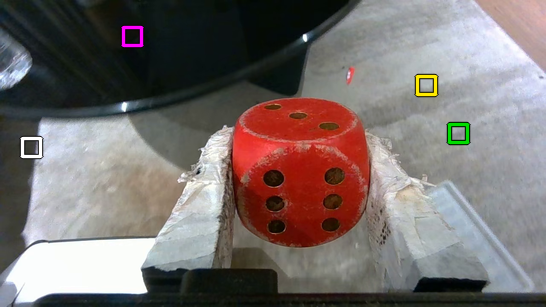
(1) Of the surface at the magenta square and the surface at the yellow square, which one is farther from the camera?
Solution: The surface at the yellow square
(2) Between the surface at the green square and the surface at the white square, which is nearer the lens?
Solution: The surface at the green square
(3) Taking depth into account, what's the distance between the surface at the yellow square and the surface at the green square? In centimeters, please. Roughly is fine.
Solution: About 18 centimeters
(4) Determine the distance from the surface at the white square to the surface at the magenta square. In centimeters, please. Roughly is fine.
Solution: About 76 centimeters
